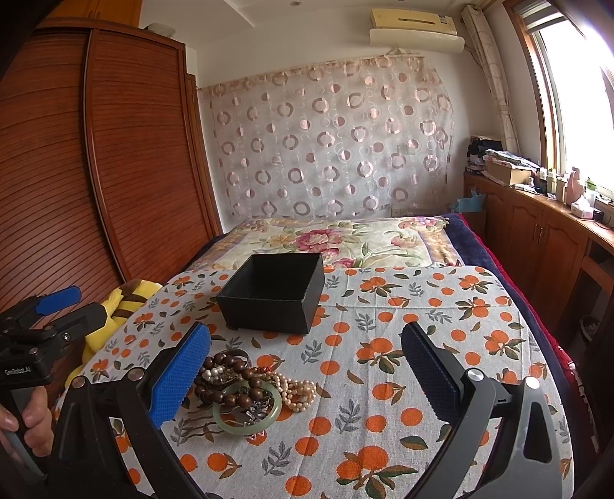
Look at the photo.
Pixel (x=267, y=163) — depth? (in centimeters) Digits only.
209.5
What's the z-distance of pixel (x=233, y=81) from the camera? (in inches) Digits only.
68.7
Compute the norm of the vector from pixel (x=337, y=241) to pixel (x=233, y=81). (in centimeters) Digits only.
193.2
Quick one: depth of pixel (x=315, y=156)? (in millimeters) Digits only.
1990
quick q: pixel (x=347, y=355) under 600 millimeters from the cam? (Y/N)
Y.
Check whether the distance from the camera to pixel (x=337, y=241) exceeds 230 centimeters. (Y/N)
N.
